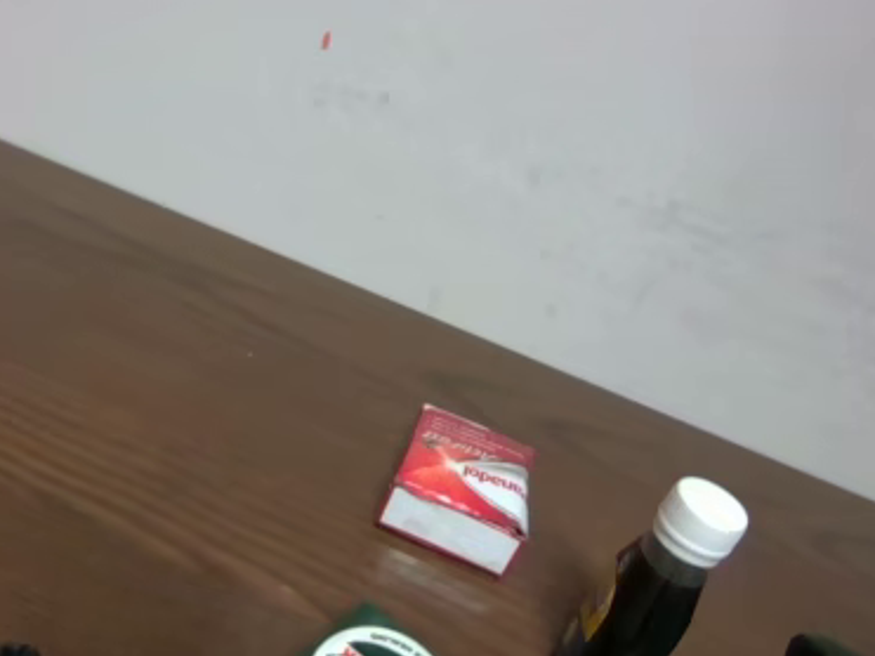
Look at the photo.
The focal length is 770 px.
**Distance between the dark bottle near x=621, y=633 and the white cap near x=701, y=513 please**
Going straight from the dark bottle near x=621, y=633 to the white cap near x=701, y=513 covers 2.3in.

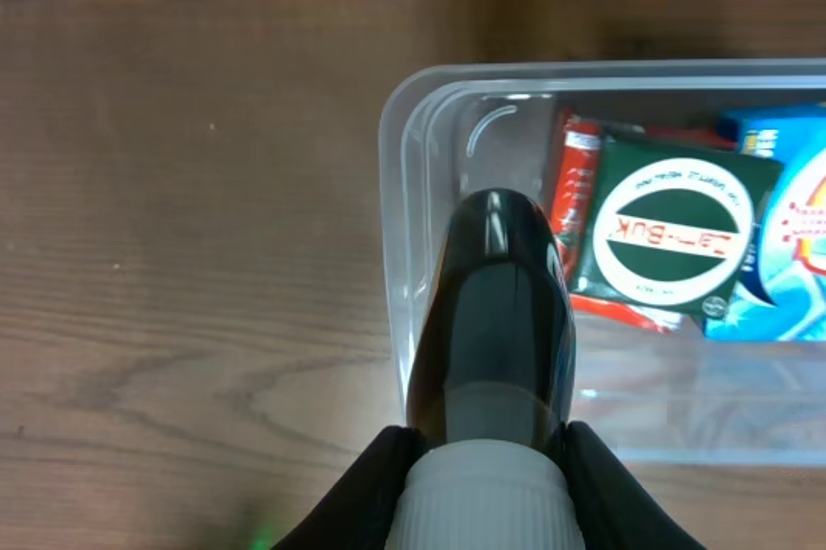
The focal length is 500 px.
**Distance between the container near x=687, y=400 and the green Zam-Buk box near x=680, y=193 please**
Going straight from the container near x=687, y=400 to the green Zam-Buk box near x=680, y=193 covers 6.2in.

